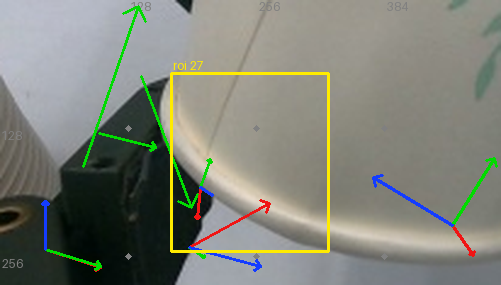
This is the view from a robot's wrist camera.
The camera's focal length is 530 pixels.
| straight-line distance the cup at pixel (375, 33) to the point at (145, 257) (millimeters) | 48 |
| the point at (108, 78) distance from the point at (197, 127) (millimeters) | 169 |
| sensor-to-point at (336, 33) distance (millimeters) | 56 |
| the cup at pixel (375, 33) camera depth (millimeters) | 54 |
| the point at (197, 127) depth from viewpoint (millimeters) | 72 |
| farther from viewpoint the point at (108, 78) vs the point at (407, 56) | point at (108, 78) |
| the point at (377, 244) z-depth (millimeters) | 69 |
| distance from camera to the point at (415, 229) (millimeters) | 70 |
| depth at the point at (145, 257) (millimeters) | 82 |
